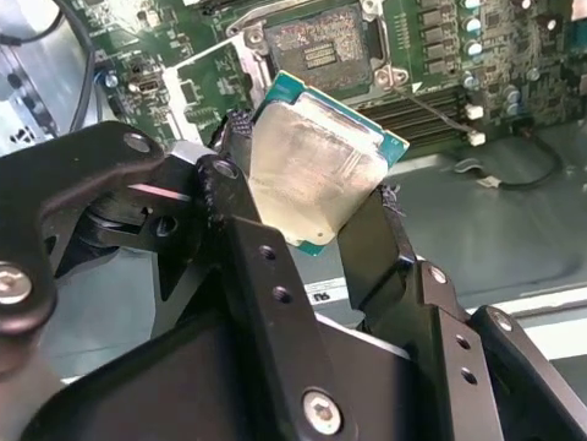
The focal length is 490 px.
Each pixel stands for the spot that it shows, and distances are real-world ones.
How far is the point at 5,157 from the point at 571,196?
28.9cm

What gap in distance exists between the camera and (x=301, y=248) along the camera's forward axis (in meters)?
0.165

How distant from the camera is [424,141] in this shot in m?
0.338

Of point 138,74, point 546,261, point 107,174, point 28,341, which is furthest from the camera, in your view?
point 138,74

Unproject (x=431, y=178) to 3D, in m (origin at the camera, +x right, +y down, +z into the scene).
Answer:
(0.094, -0.029, 0.335)

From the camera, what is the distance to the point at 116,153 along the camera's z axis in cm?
9.5

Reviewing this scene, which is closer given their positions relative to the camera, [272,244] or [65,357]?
[272,244]

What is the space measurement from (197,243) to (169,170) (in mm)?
18

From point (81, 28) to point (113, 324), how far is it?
179mm

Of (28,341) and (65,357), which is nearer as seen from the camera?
(28,341)

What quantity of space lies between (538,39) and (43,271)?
12.58 inches

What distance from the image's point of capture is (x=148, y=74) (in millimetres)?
305

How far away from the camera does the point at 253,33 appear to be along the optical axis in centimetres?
28.5

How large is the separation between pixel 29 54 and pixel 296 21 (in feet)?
0.585

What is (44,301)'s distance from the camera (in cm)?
6.1

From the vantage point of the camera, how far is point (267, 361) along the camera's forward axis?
0.216 ft

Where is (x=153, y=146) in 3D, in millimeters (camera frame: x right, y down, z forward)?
(-31, -16, 105)

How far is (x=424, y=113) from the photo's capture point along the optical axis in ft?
1.065

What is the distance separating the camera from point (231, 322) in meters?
0.077

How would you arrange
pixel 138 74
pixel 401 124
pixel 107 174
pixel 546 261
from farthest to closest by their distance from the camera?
pixel 401 124, pixel 138 74, pixel 546 261, pixel 107 174

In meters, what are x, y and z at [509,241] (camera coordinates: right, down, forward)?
(0.118, 0.012, 0.270)

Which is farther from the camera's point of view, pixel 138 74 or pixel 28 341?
pixel 138 74
